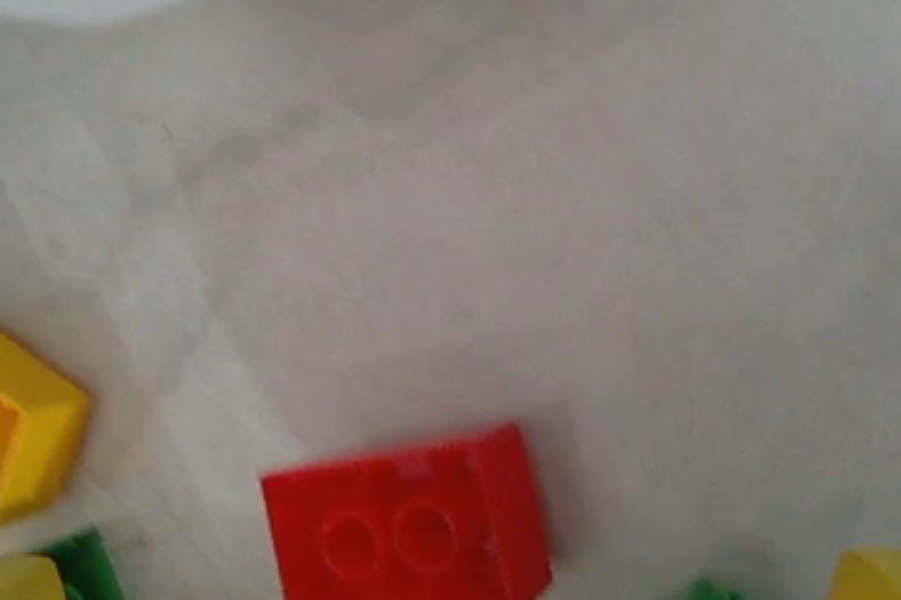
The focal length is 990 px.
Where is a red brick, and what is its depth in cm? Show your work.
Location: (402, 528)
Opposite edges: (279, 569), (545, 514)
Apparent size = sqrt((545 - 279)^2 + (569 - 514)^2) = 272 px
Physical size ≈ 5.2 cm
Distance = focal length * physical size / apparent size = 990 * 5.2 / 272 = 18.9 cm
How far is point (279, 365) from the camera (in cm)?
21.6
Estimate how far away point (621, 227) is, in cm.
18.2
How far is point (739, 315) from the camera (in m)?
0.17
